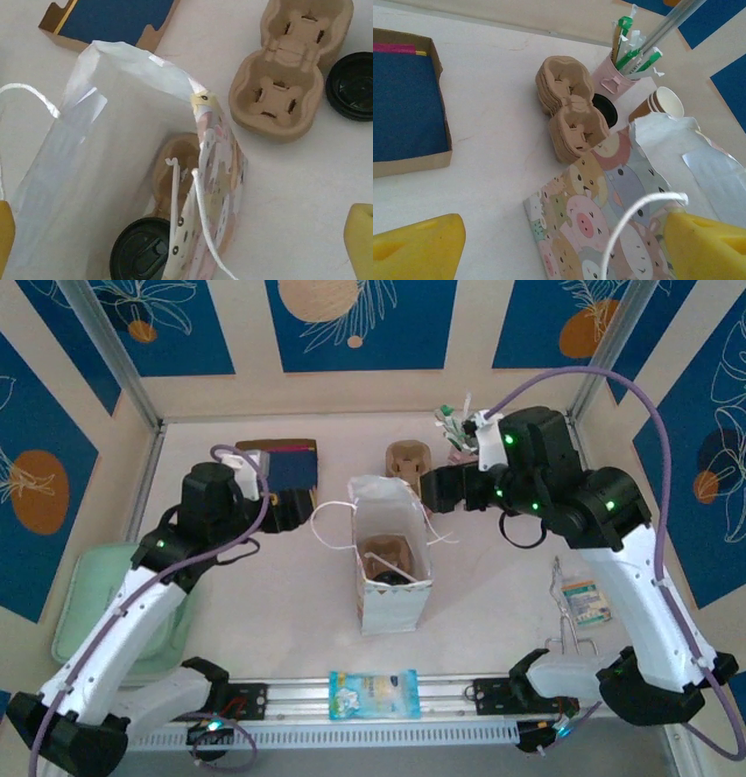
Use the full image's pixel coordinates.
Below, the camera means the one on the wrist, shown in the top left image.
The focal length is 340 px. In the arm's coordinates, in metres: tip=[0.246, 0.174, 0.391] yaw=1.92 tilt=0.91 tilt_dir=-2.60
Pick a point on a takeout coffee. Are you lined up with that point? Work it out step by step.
Takeout coffee: pixel (142, 270)
Going straight down, the gripper lands at: (248, 242)
Error right in the image ≈ -0.104 m
Error up in the image ≈ -0.028 m
Image right, in the arm's axes = (cos(yaw), sin(yaw)) = (cos(1.92), sin(1.92)) = (-0.342, 0.940)
Image up, in the arm's axes = (-sin(yaw), cos(yaw)) = (-0.940, -0.342)
Move = error right × image right + error up × image up = -0.104 × (-0.342, 0.940) + (-0.028) × (-0.940, -0.342) = (0.062, -0.088) m
Goal = tip + move = (0.246, 0.174) + (0.062, -0.088) = (0.308, 0.086) m
Distance to move = √(0.062² + (-0.088)²) = 0.108 m
Lined up (within 0.02 m)? 0.108 ≥ 0.02, so no
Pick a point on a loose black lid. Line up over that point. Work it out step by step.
Loose black lid: pixel (365, 85)
Going straight down, the gripper lands at: (248, 242)
Error right in the image ≈ 0.168 m
Error up in the image ≈ 0.190 m
Image right, in the arm's axes = (cos(yaw), sin(yaw)) = (cos(1.92), sin(1.92)) = (-0.342, 0.940)
Image up, in the arm's axes = (-sin(yaw), cos(yaw)) = (-0.940, -0.342)
Move = error right × image right + error up × image up = 0.168 × (-0.342, 0.940) + 0.190 × (-0.940, -0.342) = (-0.236, 0.093) m
Goal = tip + move = (0.246, 0.174) + (-0.236, 0.093) = (0.010, 0.267) m
Distance to move = √((-0.236)² + 0.093²) = 0.254 m
Lined up already (within 0.02 m)? 0.254 ≥ 0.02, so no
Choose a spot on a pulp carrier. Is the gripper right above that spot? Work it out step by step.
Pulp carrier: pixel (189, 154)
Going straight down, the gripper lands at: (248, 242)
Error right in the image ≈ -0.070 m
Error up in the image ≈ 0.113 m
Image right, in the arm's axes = (cos(yaw), sin(yaw)) = (cos(1.92), sin(1.92)) = (-0.342, 0.940)
Image up, in the arm's axes = (-sin(yaw), cos(yaw)) = (-0.940, -0.342)
Move = error right × image right + error up × image up = -0.070 × (-0.342, 0.940) + 0.113 × (-0.940, -0.342) = (-0.082, -0.104) m
Goal = tip + move = (0.246, 0.174) + (-0.082, -0.104) = (0.164, 0.070) m
Distance to move = √((-0.082)² + (-0.104)²) = 0.132 m
Lined up (within 0.02 m)? 0.132 ≥ 0.02, so no
